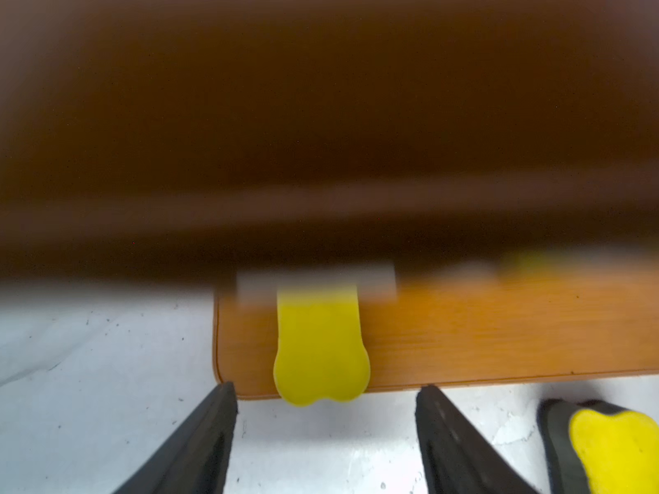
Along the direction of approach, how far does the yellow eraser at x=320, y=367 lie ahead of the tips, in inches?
0.7

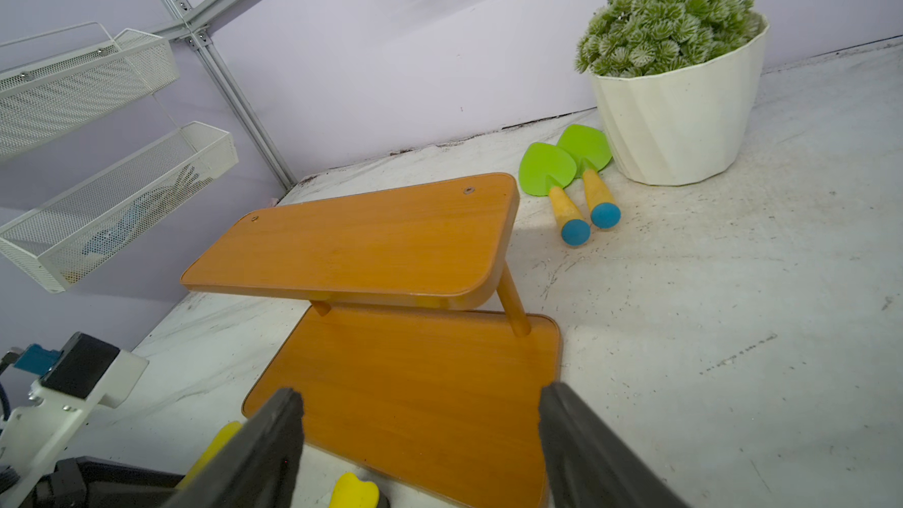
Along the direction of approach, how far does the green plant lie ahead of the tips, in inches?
10.3

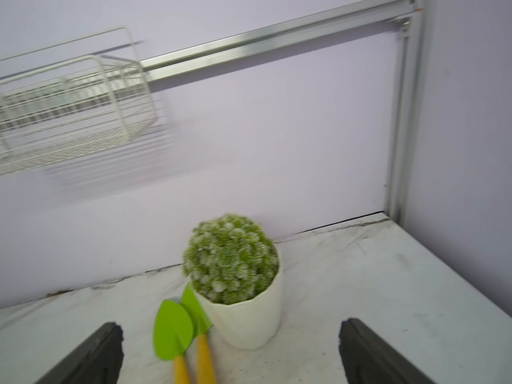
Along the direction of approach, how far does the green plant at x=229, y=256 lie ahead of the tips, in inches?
7.1

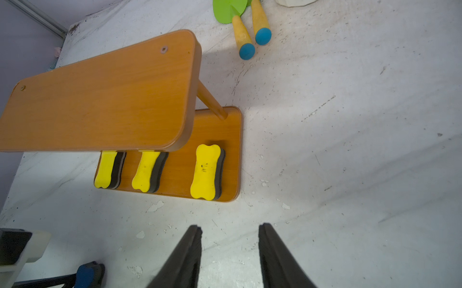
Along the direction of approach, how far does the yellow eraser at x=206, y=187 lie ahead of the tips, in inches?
4.1

